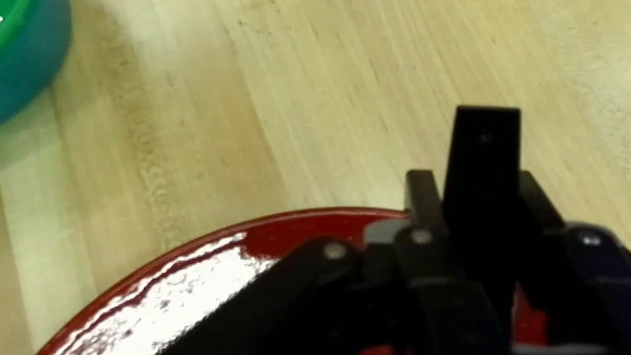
From the camera, how far is the point at 564,189?
Answer: Looks like 23.2 centimetres.
Please report the distance between the lens and the point at 259,183.
Answer: I'd estimate 24.4 centimetres.
Check whether the distance from the camera to the point at 290,6 is below 19 centimetres.
Answer: no
Depth of the point at 252,119 from the viewer?
Answer: Close to 25.1 centimetres.
